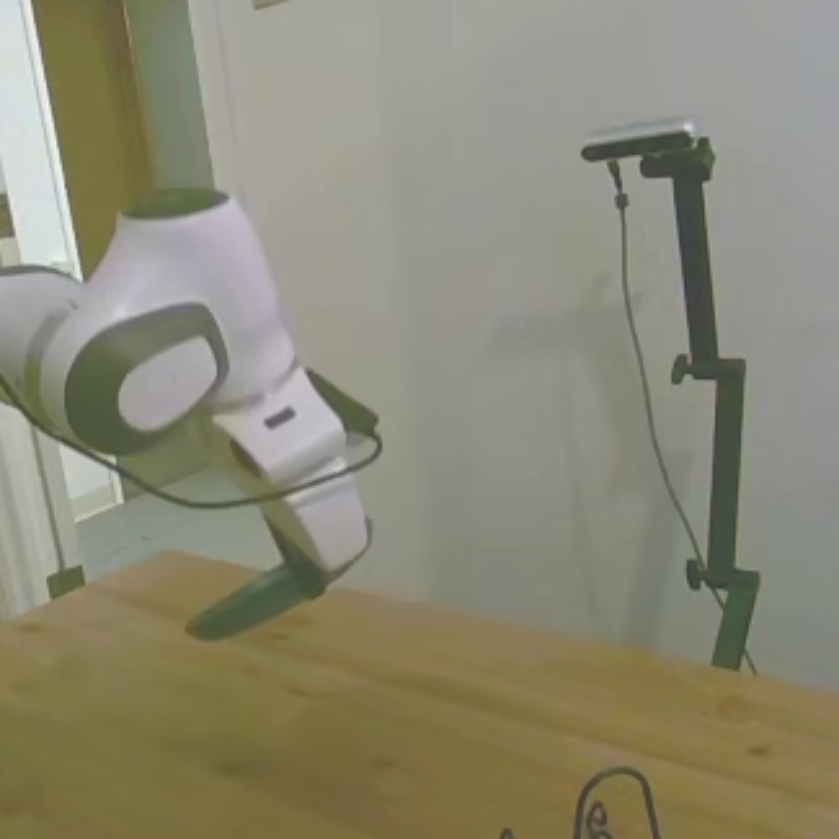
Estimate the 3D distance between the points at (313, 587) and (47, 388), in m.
0.31
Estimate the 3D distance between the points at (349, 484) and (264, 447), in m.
0.06
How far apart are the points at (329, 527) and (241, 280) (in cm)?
17.2
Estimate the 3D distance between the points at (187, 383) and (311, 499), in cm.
11.8
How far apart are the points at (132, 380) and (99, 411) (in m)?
0.03
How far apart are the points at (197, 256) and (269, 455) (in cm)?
13.5
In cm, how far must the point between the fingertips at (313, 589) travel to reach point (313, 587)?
1.5
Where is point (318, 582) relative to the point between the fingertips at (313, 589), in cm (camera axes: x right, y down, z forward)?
0.4, -0.8, -1.4
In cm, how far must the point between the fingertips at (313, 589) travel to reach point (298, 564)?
5.1
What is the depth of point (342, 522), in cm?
67.3
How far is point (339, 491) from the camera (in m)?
0.67
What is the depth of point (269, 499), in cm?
72.4
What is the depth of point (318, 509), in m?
0.66
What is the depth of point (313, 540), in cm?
66.8
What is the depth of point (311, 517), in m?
0.66
